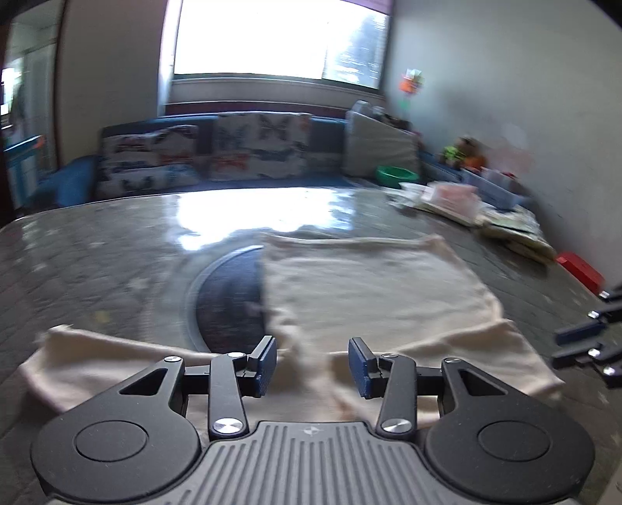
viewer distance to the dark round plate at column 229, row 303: 0.287m
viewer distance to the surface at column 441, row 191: 0.574m
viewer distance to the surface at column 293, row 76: 2.301m
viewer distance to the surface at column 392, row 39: 2.230m
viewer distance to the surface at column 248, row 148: 1.633m
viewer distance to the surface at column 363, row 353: 0.115m
